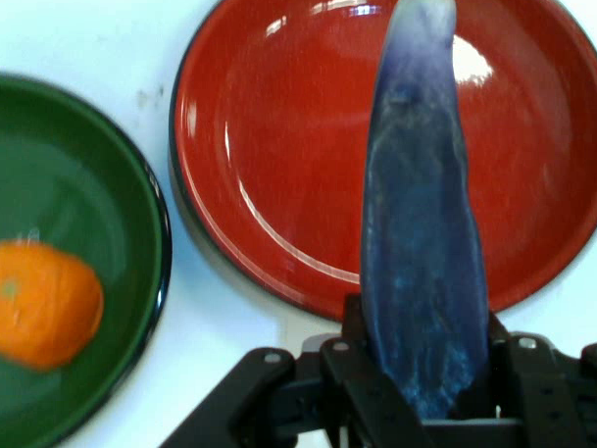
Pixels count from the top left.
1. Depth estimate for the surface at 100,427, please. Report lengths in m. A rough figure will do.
0.31 meters
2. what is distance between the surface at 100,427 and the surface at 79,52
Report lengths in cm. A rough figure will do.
22 centimeters
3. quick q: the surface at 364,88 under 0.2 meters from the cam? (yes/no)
No
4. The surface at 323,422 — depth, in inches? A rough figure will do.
5 inches
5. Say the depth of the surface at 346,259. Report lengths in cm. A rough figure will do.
33 centimeters
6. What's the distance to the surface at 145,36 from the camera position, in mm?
376 millimeters
